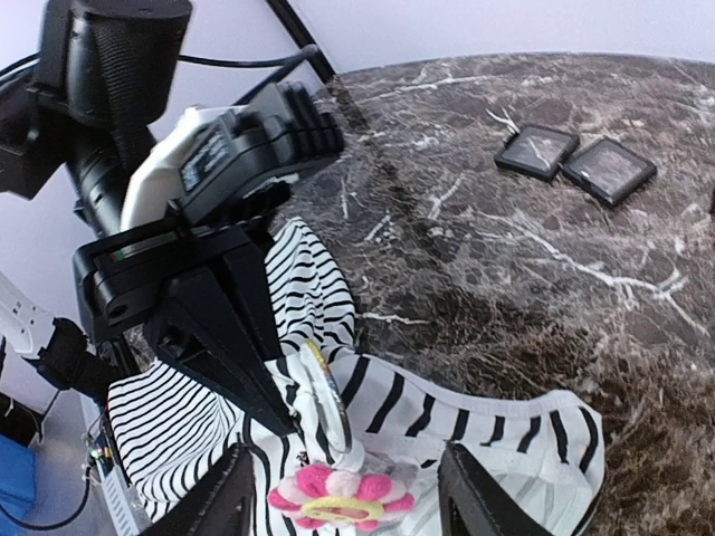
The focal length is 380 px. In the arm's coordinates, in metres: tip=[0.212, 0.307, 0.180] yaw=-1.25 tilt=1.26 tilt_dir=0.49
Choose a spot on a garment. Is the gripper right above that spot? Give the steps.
Garment: at (560, 482)
Spot straight below the gripper: (469, 514)
Gap right in the picture ~ 0.058 m
Gap up in the picture ~ 0.004 m
Picture right, in the arm's axes = (cos(yaw), sin(yaw)) = (cos(-1.25), sin(-1.25)) = (0.315, -0.949)
Picture up, in the arm's axes = (-sin(yaw), cos(yaw)) = (0.949, 0.315)
Move = gap right * picture right + gap up * picture up = 0.058 * (0.315, -0.949) + 0.004 * (0.949, 0.315) = (0.022, -0.054) m
New position = tip + move = (0.212, 0.307) + (0.022, -0.054) = (0.234, 0.253) m
Length of the move = sqrt(0.022**2 + (-0.054)**2) = 0.058 m
Lined up (within 0.02 m)? 0.058 >= 0.02, so no
